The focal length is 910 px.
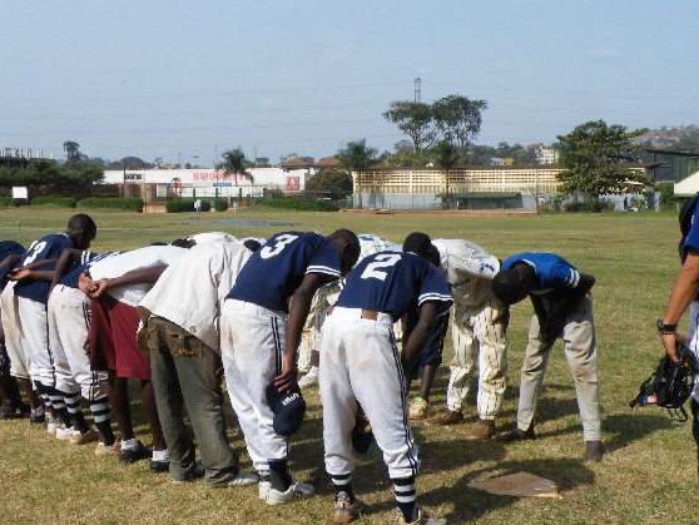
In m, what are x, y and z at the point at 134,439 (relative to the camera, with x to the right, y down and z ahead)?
(-1.90, 1.56, 7.87)

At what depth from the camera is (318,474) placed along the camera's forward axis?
24.3ft

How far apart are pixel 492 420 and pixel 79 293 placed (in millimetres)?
4025

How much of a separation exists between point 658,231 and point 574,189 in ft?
109

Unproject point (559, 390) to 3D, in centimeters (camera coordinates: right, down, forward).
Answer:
(241, 148, 1058)

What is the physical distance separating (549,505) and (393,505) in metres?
1.12

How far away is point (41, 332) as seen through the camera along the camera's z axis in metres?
8.46

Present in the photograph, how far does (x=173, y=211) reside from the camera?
2867 inches

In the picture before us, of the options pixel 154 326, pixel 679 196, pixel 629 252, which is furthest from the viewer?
pixel 679 196

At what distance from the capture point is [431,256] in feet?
27.7

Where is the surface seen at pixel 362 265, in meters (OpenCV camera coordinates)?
(0.09, 0.02, 6.10)

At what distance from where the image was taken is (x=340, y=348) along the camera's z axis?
5.87m

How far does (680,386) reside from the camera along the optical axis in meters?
5.54

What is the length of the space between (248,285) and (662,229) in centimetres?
4121

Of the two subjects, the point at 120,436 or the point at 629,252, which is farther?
the point at 629,252

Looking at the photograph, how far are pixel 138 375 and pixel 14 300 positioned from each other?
1895 millimetres

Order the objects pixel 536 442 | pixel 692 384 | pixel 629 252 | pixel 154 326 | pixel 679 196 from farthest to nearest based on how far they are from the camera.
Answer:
pixel 679 196, pixel 629 252, pixel 536 442, pixel 154 326, pixel 692 384

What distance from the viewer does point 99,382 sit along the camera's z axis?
26.4 feet

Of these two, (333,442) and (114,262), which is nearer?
(333,442)

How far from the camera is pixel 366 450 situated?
6458 mm

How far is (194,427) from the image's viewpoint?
23.1ft

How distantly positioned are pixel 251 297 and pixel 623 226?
44.4 m
